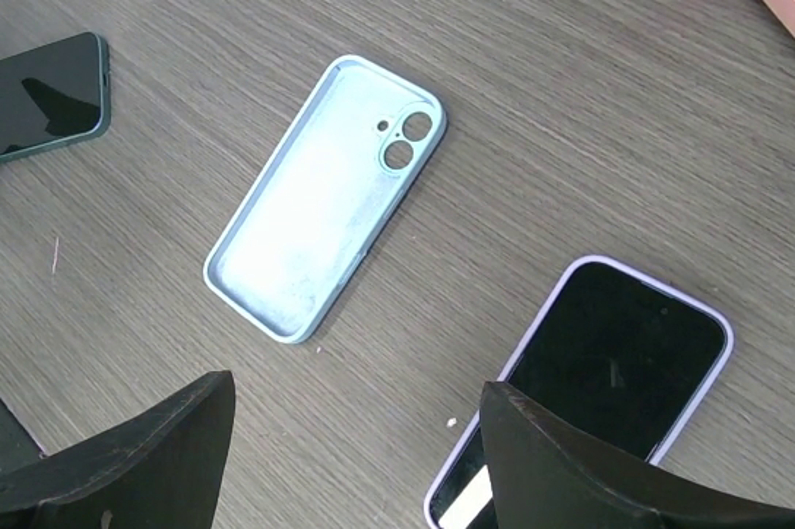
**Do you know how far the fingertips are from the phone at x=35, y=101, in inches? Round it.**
14 in

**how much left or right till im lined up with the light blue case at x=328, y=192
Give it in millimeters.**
18 mm to the left

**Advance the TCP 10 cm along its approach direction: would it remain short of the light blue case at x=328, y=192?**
yes

